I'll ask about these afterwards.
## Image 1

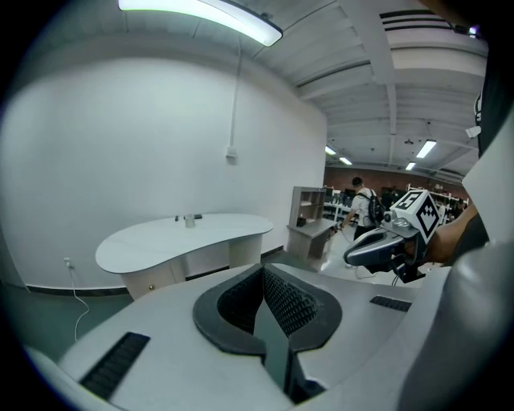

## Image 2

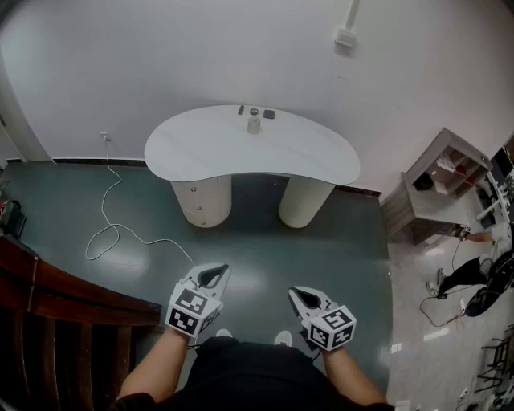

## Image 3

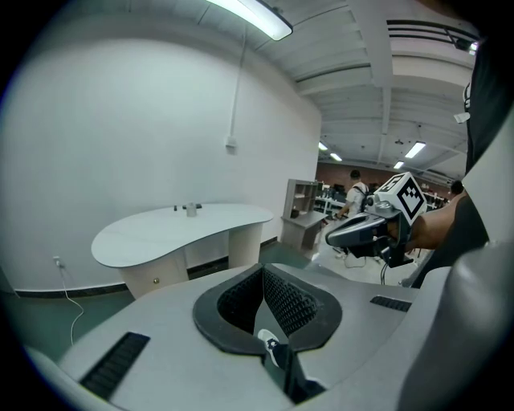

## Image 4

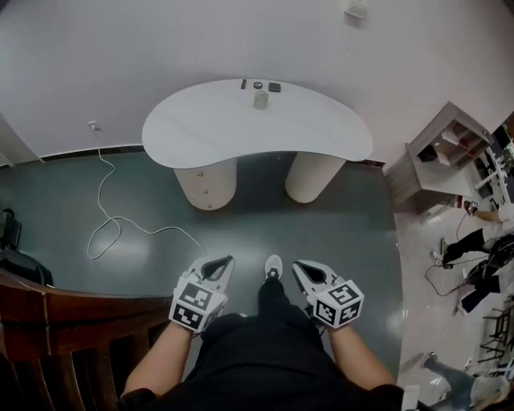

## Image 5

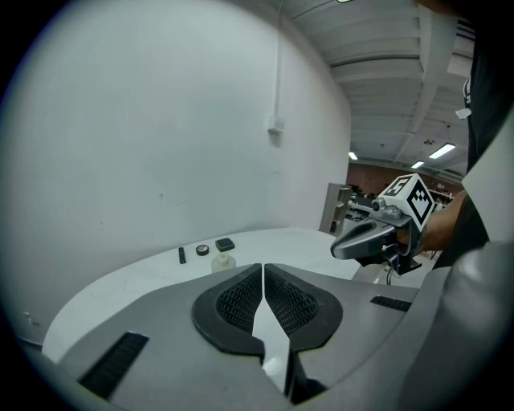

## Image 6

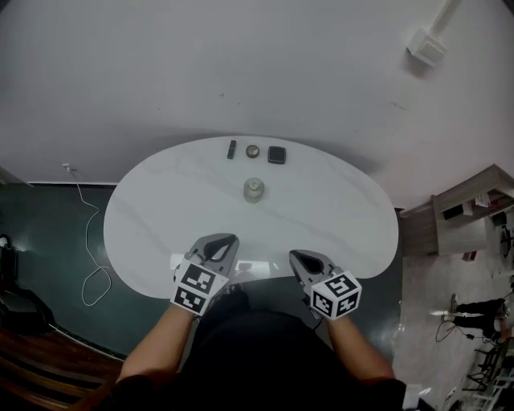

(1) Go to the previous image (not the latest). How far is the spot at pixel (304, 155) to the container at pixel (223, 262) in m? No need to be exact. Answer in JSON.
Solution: {"estimate_m": 0.90}
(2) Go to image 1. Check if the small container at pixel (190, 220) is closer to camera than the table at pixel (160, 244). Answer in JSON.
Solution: {"estimate": false}
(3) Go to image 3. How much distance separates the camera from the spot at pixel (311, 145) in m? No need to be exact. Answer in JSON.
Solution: {"estimate_m": 2.00}
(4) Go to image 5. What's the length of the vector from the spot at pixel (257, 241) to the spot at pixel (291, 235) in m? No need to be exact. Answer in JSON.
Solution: {"estimate_m": 0.21}
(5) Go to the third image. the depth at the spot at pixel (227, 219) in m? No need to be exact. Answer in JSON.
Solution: {"estimate_m": 0.81}
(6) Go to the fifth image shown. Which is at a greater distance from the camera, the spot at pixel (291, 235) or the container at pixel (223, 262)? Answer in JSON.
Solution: {"estimate": "spot at pixel (291, 235)"}
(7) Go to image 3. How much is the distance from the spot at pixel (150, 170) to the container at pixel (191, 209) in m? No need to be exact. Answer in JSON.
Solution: {"estimate_m": 0.46}
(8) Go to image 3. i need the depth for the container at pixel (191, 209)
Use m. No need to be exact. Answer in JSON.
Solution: {"estimate_m": 0.75}
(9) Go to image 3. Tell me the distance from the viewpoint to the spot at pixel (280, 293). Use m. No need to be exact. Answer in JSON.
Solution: {"estimate_m": 0.08}
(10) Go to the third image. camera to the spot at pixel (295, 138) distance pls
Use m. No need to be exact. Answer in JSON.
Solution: {"estimate_m": 1.63}
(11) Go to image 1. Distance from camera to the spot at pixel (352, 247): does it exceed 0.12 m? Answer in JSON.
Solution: {"estimate": true}
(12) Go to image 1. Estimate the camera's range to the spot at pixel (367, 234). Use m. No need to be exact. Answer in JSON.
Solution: {"estimate_m": 0.22}
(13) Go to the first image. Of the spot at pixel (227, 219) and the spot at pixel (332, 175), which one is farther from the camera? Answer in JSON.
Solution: {"estimate": "spot at pixel (332, 175)"}
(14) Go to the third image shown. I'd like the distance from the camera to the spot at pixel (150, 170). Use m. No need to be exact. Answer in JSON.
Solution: {"estimate_m": 0.71}
